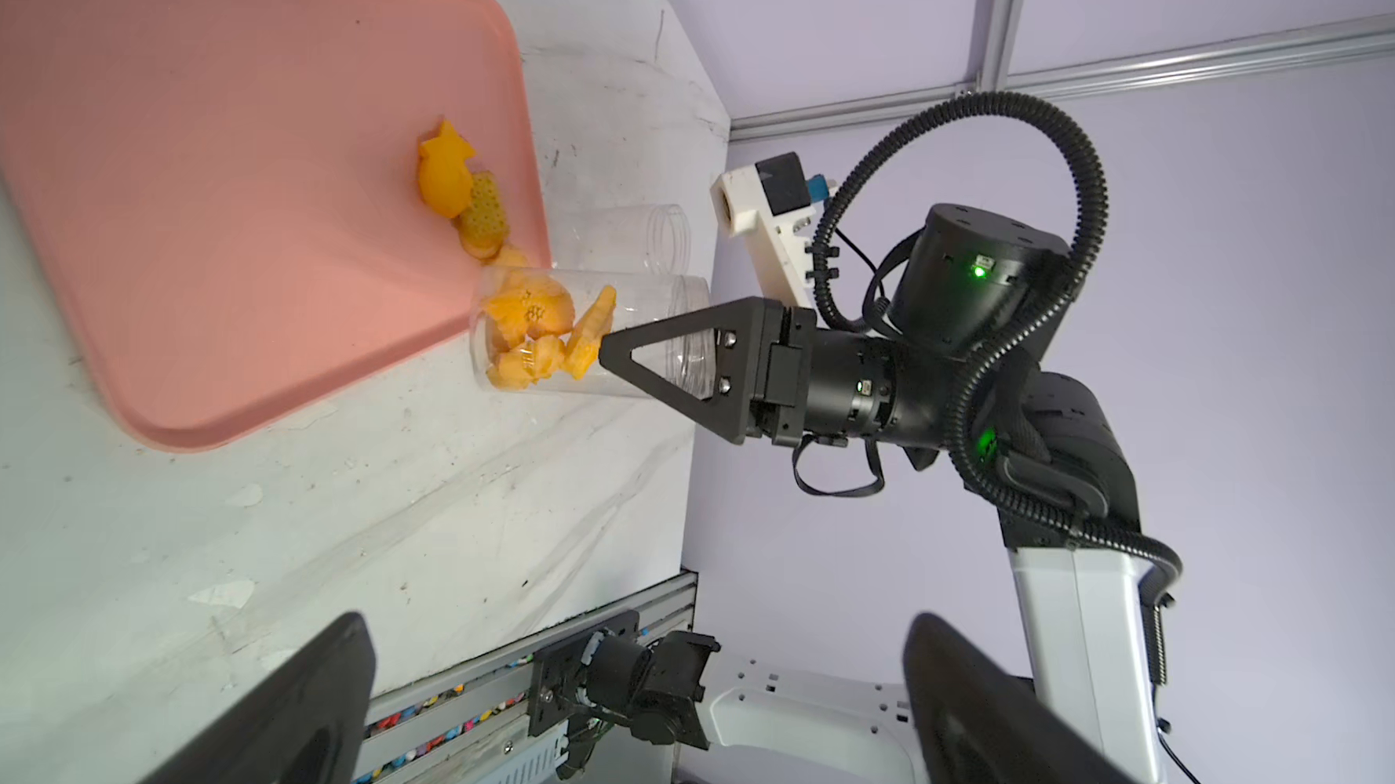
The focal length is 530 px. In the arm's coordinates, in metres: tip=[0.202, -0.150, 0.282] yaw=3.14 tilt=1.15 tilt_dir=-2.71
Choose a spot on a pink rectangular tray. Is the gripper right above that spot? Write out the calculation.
Pink rectangular tray: pixel (211, 77)
Spot straight below the gripper: (56, 456)
Error right in the picture ≈ 0.059 m
Error up in the picture ≈ 0.160 m
Picture right, in the arm's axes = (cos(yaw), sin(yaw)) = (cos(3.14), sin(3.14)) = (-1.000, 0.002)
Picture up, in the arm's axes = (-sin(yaw), cos(yaw)) = (-0.002, -1.000)
Move = error right · picture right + error up · picture up = 0.059 · (-1.000, 0.002) + 0.160 · (-0.002, -1.000) = (-0.059, -0.160) m
Target = tip + move = (0.202, -0.150) + (-0.059, -0.160) = (0.143, -0.310) m
Length of the move = √((-0.059)² + (-0.160)²) = 0.171 m
Lined up (within 0.02 m)? 0.171 ≥ 0.02, so no
